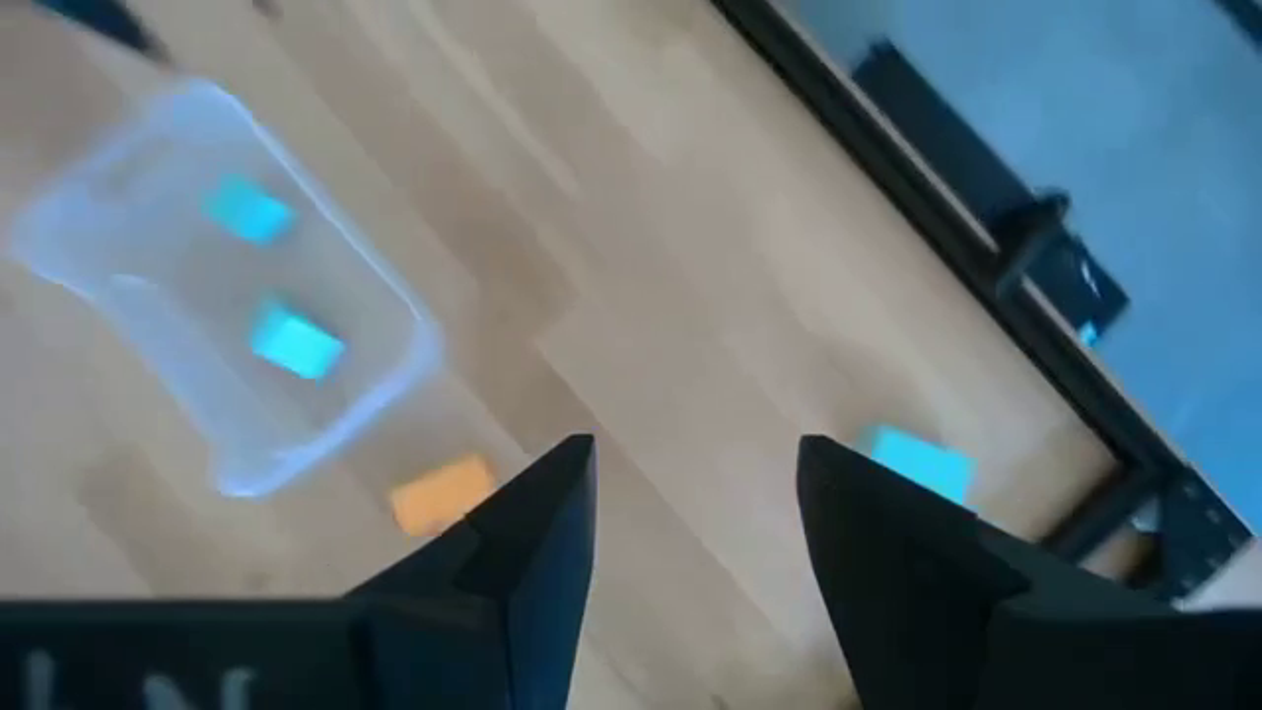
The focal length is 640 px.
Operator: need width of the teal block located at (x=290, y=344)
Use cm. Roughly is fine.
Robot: 3
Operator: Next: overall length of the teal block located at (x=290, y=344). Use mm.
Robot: 53
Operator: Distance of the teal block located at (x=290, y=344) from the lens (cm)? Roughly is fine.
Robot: 39
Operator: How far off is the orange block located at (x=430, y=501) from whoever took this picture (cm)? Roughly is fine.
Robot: 40
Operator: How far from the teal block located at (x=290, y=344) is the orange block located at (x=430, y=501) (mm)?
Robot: 130
